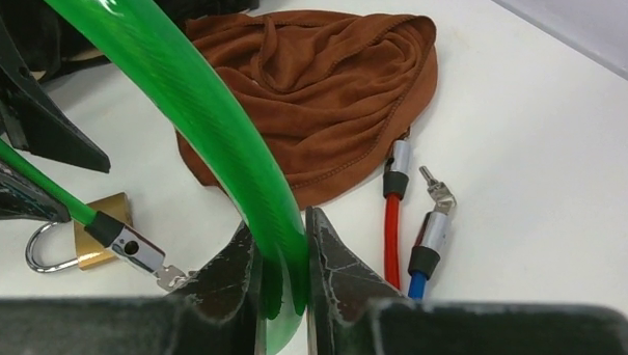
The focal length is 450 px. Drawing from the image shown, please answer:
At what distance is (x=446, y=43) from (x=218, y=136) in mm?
538

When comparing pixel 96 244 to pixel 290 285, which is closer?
pixel 290 285

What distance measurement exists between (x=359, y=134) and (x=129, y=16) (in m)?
0.402

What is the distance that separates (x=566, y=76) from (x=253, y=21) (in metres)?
0.378

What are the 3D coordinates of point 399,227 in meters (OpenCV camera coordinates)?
(0.078, 0.046, 0.421)

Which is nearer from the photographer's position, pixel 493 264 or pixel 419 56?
pixel 493 264

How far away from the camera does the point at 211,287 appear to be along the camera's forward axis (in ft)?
0.270

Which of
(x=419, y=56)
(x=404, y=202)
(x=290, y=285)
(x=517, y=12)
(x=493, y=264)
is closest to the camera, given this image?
(x=290, y=285)

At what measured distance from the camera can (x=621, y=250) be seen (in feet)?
1.326

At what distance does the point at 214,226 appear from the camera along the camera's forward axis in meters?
0.428

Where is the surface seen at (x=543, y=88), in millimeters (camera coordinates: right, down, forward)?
(258, -100, 512)

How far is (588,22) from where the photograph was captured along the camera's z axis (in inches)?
21.59

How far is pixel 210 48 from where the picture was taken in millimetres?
559

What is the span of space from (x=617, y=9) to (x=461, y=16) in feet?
0.553

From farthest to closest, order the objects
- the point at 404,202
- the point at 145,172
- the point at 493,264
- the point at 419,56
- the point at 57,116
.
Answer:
the point at 419,56 > the point at 145,172 > the point at 404,202 > the point at 493,264 > the point at 57,116

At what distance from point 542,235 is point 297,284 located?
1.214ft

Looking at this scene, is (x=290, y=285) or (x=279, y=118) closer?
(x=290, y=285)

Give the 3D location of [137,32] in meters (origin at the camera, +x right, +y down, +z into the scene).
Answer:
(-0.028, -0.023, 0.068)

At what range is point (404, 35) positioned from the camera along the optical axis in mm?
514

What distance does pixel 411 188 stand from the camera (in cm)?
44.4

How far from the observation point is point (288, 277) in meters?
0.108

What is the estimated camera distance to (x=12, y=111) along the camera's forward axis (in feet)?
0.936

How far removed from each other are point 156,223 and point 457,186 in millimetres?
296
